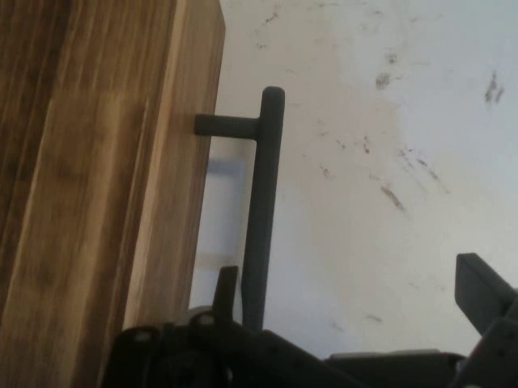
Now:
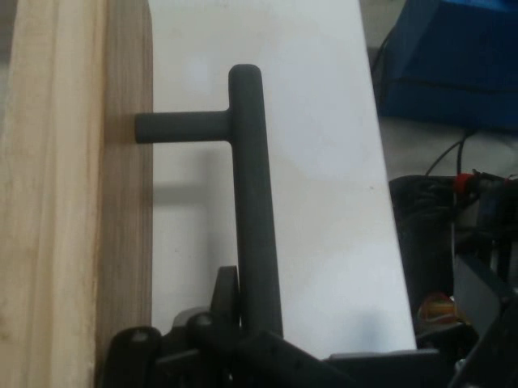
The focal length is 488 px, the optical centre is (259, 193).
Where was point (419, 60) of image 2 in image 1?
out of view
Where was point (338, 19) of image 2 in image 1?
out of view
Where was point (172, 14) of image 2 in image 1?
out of view
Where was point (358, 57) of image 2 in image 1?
out of view
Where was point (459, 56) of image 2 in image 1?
out of view
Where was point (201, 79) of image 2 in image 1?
out of view
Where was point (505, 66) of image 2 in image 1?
out of view
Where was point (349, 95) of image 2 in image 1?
out of view
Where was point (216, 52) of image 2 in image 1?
out of view
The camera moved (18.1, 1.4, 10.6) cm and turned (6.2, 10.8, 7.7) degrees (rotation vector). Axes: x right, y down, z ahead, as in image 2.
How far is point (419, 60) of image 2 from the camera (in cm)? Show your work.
In image 1: out of view, so can't triangulate
Depth by eye: about 78.2 cm
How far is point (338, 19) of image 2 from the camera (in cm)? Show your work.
In image 1: out of view, so can't triangulate
Depth by eye: about 32.3 cm
